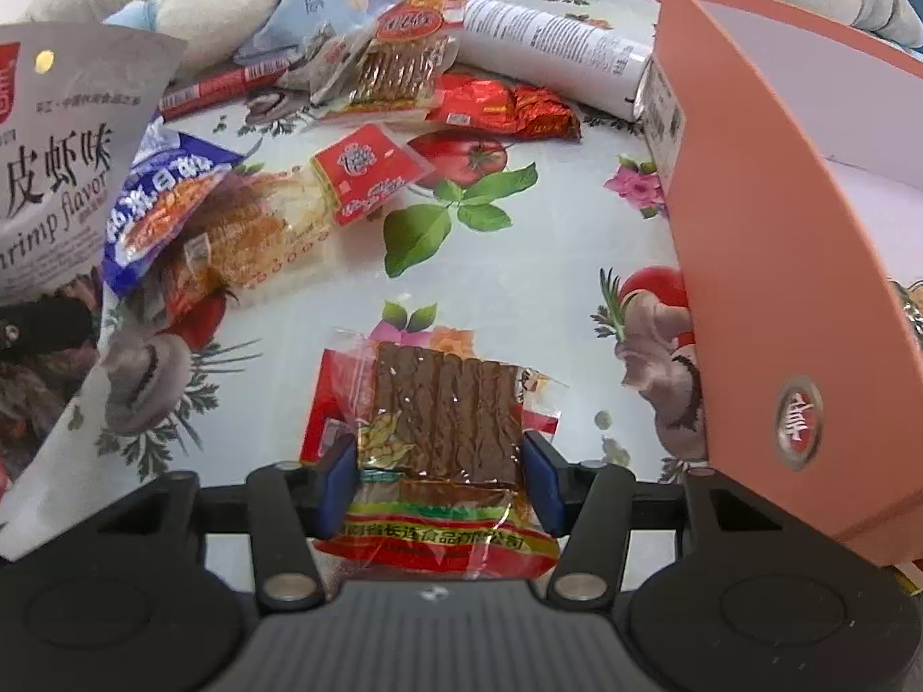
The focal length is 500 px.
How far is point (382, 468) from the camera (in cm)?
13.4
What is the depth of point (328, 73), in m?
0.34
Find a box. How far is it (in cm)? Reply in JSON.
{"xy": [809, 148], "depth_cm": 10.7}
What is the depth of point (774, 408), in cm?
12.7
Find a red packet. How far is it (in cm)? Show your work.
Position in the image: (367, 166)
Edge pixels: (326, 193), (407, 145)
Span in pixels = √((407 − 326)² + (193 − 145)²) = 94 px
Physical span ≈ 5.4 cm
Distance = focal length × physical span / span in pixels = 500 × 5.4 / 94 = 28.7 cm
